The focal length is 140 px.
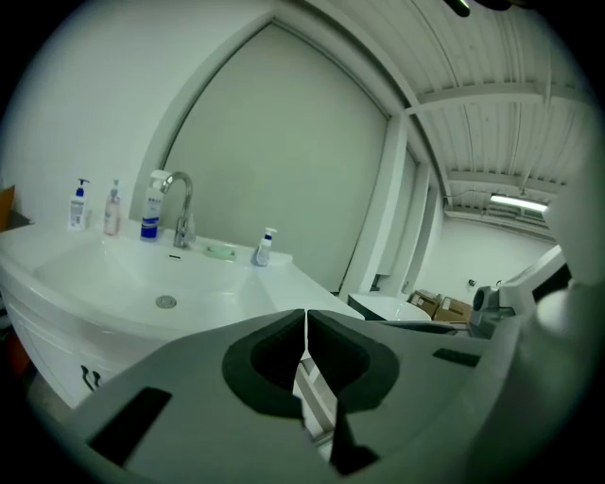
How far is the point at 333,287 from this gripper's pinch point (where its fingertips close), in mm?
1318

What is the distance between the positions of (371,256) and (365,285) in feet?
0.967

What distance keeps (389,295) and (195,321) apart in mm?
2271

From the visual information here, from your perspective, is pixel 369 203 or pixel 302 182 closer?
pixel 302 182

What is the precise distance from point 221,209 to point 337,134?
983 millimetres

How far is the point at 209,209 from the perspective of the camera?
656mm

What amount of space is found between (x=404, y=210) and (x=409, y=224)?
10.17 inches

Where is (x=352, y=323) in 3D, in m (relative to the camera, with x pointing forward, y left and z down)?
(0.074, -0.028, 0.049)

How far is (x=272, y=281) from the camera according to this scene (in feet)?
1.585

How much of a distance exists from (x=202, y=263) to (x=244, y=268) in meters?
0.155

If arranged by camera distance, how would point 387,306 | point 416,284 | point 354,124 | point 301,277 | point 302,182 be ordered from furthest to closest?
point 416,284 > point 387,306 > point 354,124 > point 302,182 > point 301,277

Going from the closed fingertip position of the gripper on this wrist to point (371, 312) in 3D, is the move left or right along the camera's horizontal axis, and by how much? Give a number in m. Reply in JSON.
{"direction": "right", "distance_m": 0.380}

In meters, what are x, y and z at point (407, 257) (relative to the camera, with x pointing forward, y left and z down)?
(1.772, -1.469, 0.239)

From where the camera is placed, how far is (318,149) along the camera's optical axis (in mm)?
894

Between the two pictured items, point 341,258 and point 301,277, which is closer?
point 301,277

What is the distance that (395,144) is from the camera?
1157 millimetres

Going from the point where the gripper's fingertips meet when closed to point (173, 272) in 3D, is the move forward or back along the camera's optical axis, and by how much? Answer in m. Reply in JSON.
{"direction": "forward", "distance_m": 0.265}

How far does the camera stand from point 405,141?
1200mm

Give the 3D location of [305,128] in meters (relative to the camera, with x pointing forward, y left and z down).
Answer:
(0.805, -0.007, -0.753)

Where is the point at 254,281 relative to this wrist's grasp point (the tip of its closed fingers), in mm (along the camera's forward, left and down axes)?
(364, 183, 88)

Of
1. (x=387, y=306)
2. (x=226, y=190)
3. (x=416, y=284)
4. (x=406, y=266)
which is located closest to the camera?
(x=226, y=190)

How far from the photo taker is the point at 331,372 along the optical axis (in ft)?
0.226

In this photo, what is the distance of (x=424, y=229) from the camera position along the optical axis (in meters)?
2.228

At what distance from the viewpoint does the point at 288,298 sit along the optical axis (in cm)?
39.3

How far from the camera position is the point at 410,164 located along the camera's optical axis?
5.366ft

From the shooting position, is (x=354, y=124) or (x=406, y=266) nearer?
(x=354, y=124)

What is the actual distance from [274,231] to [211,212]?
393 millimetres
